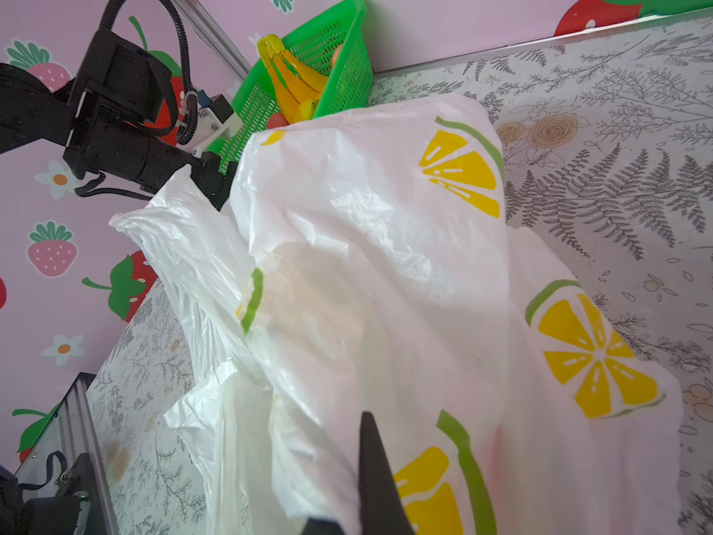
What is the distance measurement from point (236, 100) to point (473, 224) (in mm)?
541

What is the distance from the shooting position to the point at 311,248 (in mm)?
127

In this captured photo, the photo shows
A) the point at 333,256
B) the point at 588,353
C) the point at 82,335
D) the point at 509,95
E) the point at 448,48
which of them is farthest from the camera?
the point at 82,335

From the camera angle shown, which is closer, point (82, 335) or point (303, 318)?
point (303, 318)

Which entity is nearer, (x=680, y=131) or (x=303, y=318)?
(x=303, y=318)

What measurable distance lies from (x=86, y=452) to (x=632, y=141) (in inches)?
31.96

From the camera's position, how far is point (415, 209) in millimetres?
141

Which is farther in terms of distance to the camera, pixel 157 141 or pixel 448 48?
pixel 448 48

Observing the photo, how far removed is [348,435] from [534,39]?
47.7cm

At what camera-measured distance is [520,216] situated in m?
0.268

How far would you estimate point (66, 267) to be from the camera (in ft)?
1.911

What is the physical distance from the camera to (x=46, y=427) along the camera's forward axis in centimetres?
61.9

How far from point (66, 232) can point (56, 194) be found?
0.220 ft

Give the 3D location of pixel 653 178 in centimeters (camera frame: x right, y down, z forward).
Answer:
(22.6, -6.3, 22.5)

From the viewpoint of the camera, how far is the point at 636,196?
8.90 inches

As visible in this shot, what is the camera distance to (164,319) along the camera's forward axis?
1.807 feet

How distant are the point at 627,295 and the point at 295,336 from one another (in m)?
0.236

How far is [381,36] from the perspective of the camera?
0.469 meters

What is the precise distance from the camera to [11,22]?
1.540 feet

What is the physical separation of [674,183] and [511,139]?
0.437 ft

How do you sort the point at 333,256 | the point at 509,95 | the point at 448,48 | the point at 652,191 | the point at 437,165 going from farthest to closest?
the point at 448,48 > the point at 509,95 > the point at 652,191 > the point at 437,165 > the point at 333,256

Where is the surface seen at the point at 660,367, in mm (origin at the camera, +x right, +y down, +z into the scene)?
(183, 56, 180)

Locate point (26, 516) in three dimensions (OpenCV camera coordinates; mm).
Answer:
(-404, 286, 376)
